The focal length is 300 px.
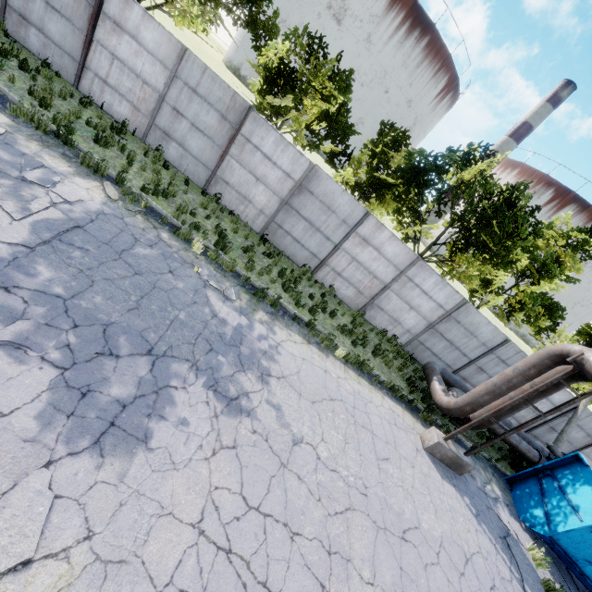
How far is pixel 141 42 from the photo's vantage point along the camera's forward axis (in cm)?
1027

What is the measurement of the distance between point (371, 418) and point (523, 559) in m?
6.10

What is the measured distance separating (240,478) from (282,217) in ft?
32.0

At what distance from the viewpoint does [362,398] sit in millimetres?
9273

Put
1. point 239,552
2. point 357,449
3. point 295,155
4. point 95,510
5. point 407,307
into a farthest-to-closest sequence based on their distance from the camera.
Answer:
point 407,307, point 295,155, point 357,449, point 239,552, point 95,510

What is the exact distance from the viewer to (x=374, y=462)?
7.57m

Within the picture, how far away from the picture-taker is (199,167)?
11.9m

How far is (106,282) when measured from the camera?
6.07 metres

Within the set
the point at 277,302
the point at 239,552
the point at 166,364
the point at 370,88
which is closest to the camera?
the point at 239,552

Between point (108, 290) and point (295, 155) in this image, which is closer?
point (108, 290)

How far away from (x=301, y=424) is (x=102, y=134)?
10.5 m

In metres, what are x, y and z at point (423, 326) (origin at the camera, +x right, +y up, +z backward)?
(5.96, -1.41, -13.86)

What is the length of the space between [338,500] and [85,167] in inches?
413

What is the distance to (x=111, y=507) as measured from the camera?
3756 millimetres

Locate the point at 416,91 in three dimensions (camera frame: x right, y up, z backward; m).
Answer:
(26.07, 44.26, -63.94)

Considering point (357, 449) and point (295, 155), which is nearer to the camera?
point (357, 449)

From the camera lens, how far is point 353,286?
13.4 metres

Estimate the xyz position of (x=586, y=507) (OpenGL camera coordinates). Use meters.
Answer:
(9.00, -6.54, -9.16)

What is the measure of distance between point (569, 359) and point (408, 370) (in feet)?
20.4

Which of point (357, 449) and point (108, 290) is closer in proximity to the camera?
point (108, 290)

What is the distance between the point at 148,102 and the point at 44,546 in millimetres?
13033

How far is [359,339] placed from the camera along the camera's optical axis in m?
11.2

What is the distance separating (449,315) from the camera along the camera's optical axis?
524 inches
